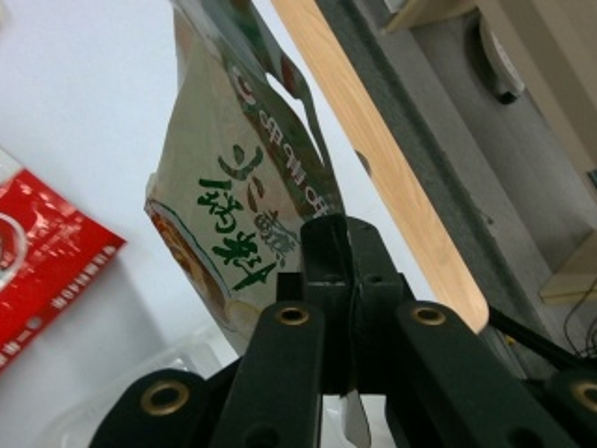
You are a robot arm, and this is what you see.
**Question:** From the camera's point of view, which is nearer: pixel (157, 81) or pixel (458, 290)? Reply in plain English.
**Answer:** Pretty sure it's pixel (157, 81).

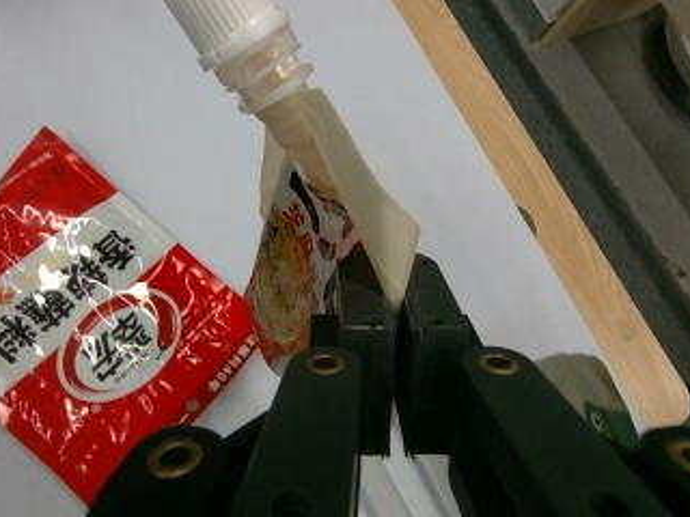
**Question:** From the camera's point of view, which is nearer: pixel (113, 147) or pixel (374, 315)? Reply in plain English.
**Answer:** Pretty sure it's pixel (374, 315).

